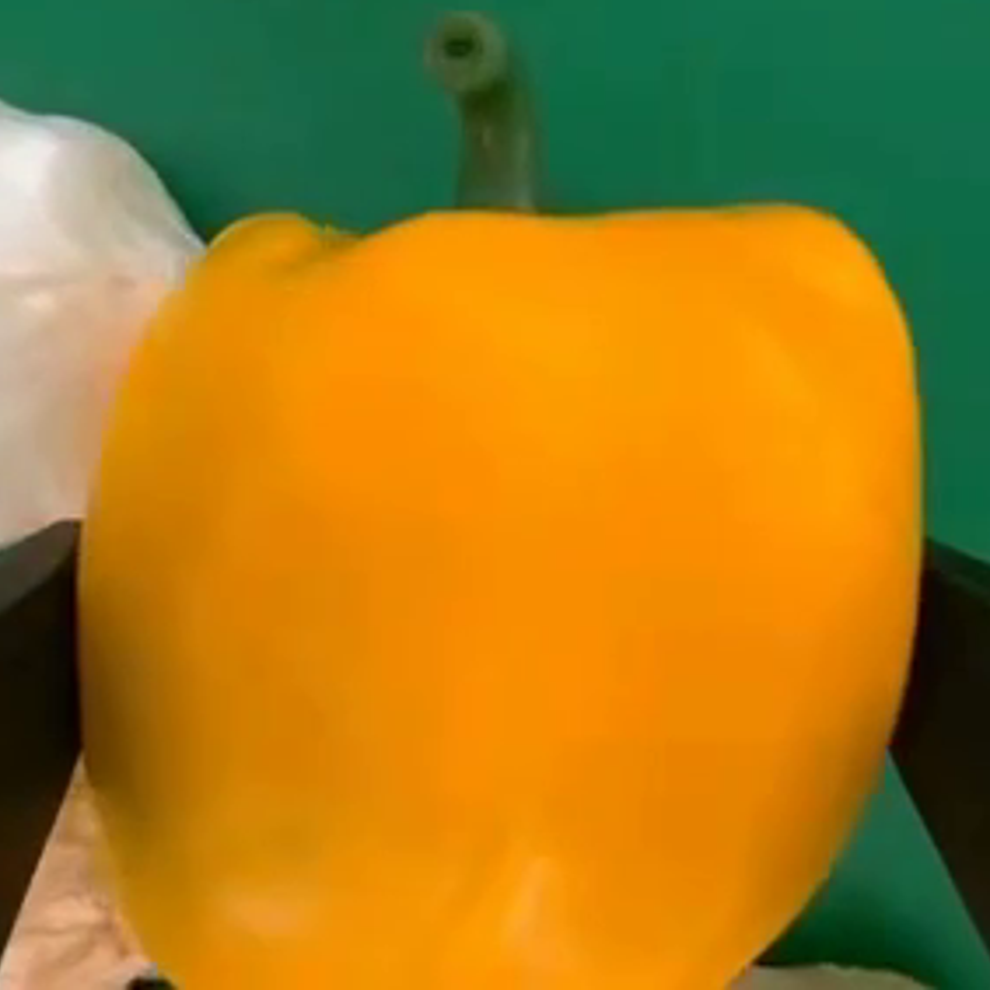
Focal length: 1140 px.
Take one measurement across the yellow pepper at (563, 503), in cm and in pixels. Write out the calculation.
Real size ≈ 6.4 cm
Opposite edges: (92, 503), (918, 503)
Apparent size = 918 - 92 = 826 px
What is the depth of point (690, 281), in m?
0.085
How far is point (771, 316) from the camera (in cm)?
8.4
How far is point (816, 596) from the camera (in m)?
0.080
